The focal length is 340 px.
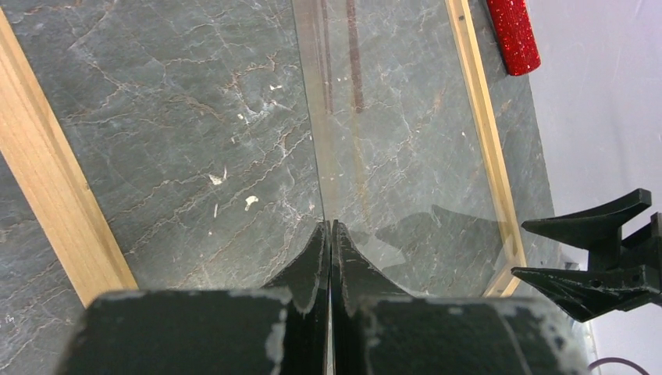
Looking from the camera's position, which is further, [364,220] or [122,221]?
[364,220]

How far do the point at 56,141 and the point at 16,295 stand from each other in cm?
6.6

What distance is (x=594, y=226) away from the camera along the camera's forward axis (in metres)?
0.365

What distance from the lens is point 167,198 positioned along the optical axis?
0.581 feet

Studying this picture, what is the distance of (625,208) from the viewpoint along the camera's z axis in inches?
13.21

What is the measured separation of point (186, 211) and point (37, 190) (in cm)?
6.2

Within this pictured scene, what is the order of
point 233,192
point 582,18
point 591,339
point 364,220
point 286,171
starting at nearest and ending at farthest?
point 233,192 → point 286,171 → point 364,220 → point 582,18 → point 591,339

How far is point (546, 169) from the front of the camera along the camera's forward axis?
0.546 metres

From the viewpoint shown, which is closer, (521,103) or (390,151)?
(390,151)

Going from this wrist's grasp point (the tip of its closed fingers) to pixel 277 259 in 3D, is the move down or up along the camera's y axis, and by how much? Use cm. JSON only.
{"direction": "down", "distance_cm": 2.7}

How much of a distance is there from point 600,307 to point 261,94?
37.0 centimetres

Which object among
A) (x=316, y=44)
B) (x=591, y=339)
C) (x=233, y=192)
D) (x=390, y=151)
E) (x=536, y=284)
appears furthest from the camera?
(x=591, y=339)

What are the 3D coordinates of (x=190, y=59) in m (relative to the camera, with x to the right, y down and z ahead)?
(-0.082, -0.072, 0.188)

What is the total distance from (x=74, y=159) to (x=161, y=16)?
88 mm

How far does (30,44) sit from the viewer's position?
5.70 inches

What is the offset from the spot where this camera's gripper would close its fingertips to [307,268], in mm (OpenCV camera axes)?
(-6, 4, -56)

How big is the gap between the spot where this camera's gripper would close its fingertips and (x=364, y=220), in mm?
123

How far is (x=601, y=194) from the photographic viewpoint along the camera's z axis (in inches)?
21.90

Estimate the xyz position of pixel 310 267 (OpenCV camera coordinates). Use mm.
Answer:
(-7, 22, 94)

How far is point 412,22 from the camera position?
0.326 meters

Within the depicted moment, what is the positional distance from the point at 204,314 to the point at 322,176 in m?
0.214

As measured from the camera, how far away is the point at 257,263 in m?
0.208

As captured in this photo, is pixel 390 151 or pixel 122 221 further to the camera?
pixel 390 151

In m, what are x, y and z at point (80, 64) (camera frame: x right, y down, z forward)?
(-0.119, -0.058, 0.155)

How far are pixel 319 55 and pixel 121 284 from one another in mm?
192

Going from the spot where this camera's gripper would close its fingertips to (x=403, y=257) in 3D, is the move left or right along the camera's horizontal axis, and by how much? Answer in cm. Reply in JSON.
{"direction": "right", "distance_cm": 6.2}

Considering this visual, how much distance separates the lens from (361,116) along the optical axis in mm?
274
